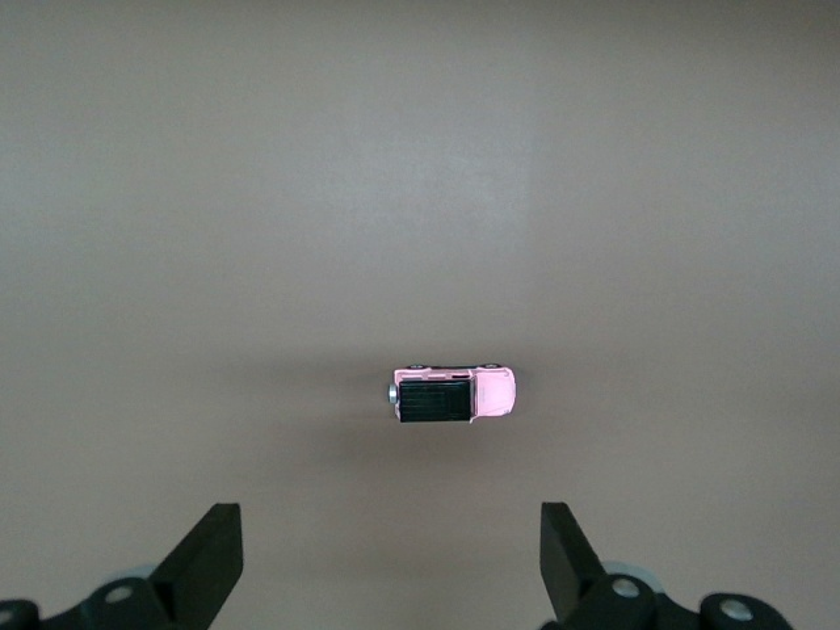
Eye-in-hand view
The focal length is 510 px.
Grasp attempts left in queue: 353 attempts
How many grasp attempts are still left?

There are 353 grasp attempts left.

How far ahead of your fingertips is the pink jeep toy near (452,394), counting only the way the gripper faces?

Around 336 mm forward.

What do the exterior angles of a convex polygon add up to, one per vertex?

360 degrees

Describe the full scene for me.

A small pink toy car with a black roof sits on a plain greyish-beige surface, with its hood pointing to the right. Two black gripper fingers come in from the bottom left and bottom right. Nothing else is on the surface.

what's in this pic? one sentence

A wrist-camera view of a toy vehicle on a plain, bare surface, with dark gripper fingers at the lower edge.

Where does the pink jeep toy near (452,394) sit, left or right, with respect to the gripper?

Right, as far as I can tell.

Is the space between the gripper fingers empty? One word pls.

Yes

